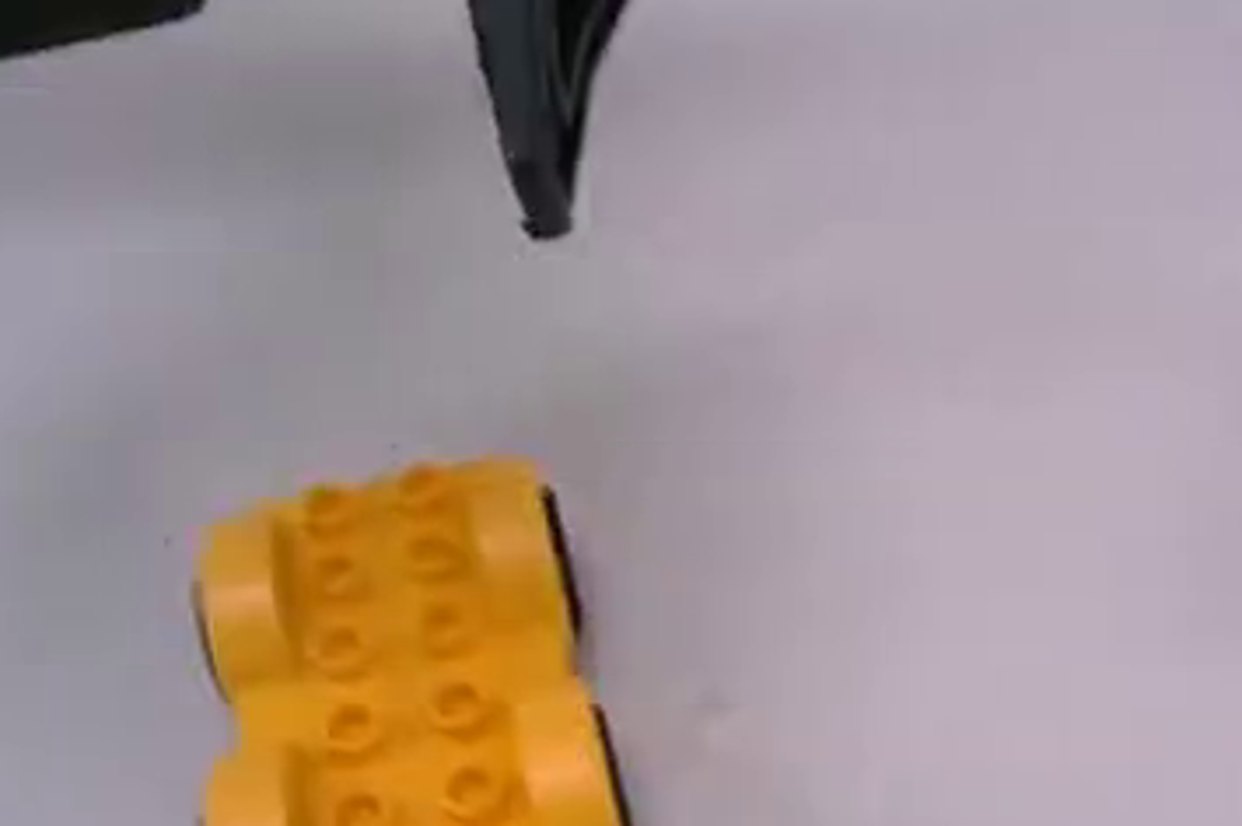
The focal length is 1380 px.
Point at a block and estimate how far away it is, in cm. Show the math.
Location: (435, 561)
Edges: (196, 593), (565, 561)
Size in the image = √((565 − 196)² + (593 − 561)²) = 370 px
Physical size ≈ 5.7 cm
Distance = focal length × physical size ÷ size in the image = 1380 × 5.7 ÷ 370 = 21.3 cm
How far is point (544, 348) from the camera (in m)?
0.299
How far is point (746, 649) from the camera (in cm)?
24.4
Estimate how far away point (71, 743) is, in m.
0.233
